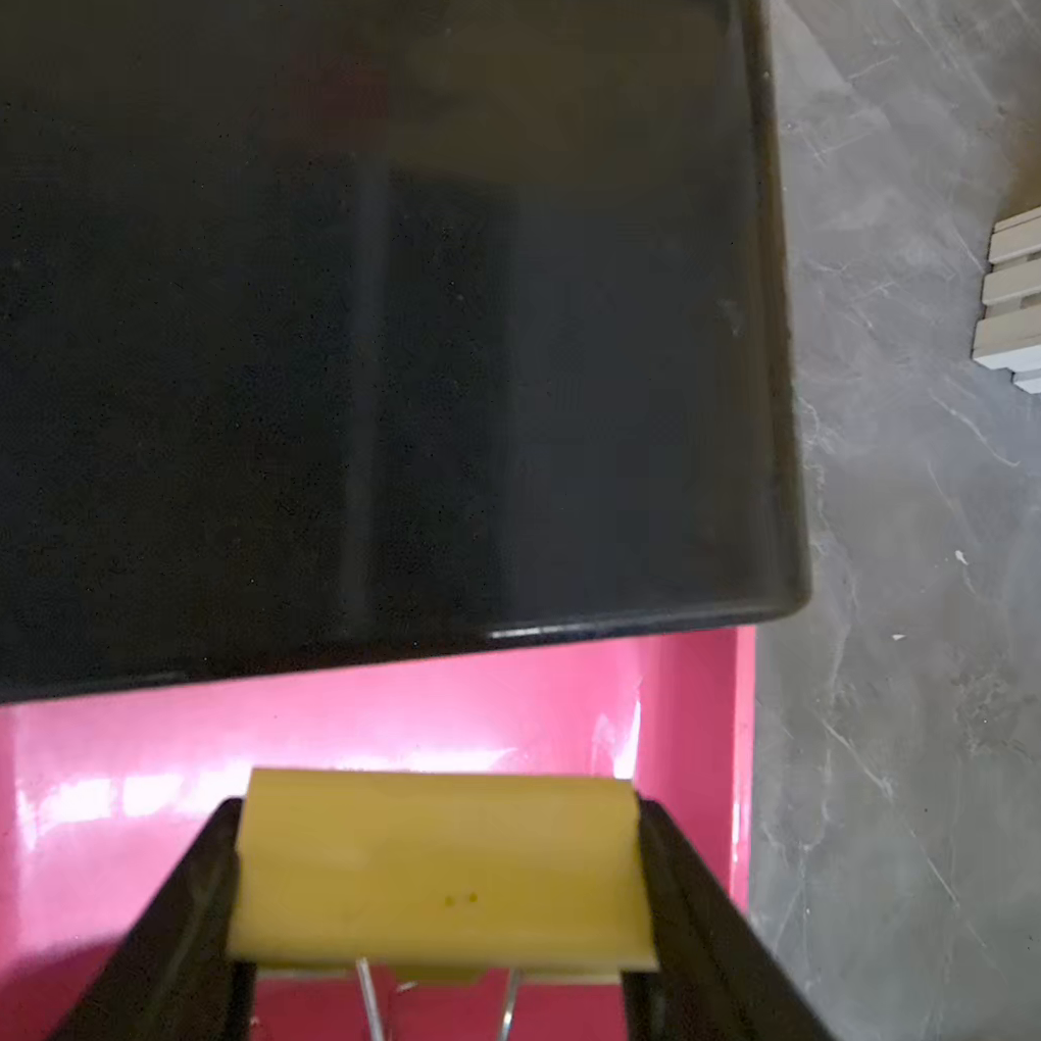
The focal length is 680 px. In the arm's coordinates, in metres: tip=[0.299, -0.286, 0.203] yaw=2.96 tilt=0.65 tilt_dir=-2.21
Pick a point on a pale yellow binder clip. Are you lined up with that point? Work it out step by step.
Pale yellow binder clip: at (442, 876)
Where the gripper would land if lowered straight down: (424, 837)
Gap right in the image: about -0.005 m (as if seen from straight overhead; perspective puts the point's pixel right of the landing spot)
Gap up in the image: about 0.006 m (as if seen from straight overhead; perspective puts the point's pixel below the landing spot)
Image right, in the arm's axes = (cos(yaw), sin(yaw)) = (cos(2.96), sin(2.96)) = (-0.984, 0.181)
Image up, in the arm's axes = (-sin(yaw), cos(yaw)) = (-0.181, -0.984)
Move = gap right * image right + gap up * image up = -0.005 * (-0.984, 0.181) + 0.006 * (-0.181, -0.984) = (0.004, -0.007) m
Goal = tip + move = (0.299, -0.286) + (0.004, -0.007) = (0.303, -0.293) m
Distance to move = sqrt(0.004^2 + (-0.007)^2) = 0.008 m
Lined up (within 0.02 m)? 0.008 < 0.02, so yes
